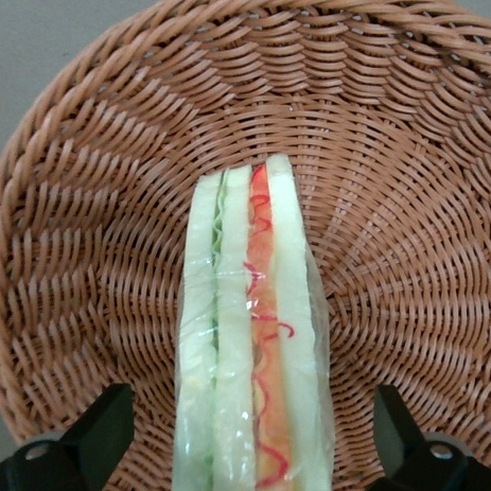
### Does the end effector need a leftward or rightward shift to align with the round reddish-brown basket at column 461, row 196?
right

### Forward distance along the approach axis, fingertips to the round reddish-brown basket?
0.060 meters

### In the wrist-mounted camera's picture, how far above or below the tool's aim does the round reddish-brown basket appear?
up by 0.076 meters

